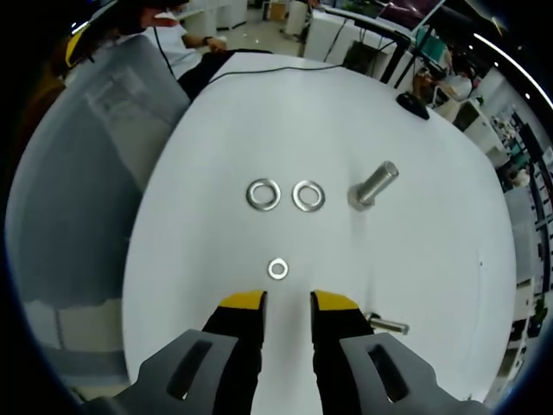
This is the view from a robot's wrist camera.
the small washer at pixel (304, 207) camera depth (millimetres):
186
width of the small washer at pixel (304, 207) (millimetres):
35
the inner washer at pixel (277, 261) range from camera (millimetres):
163
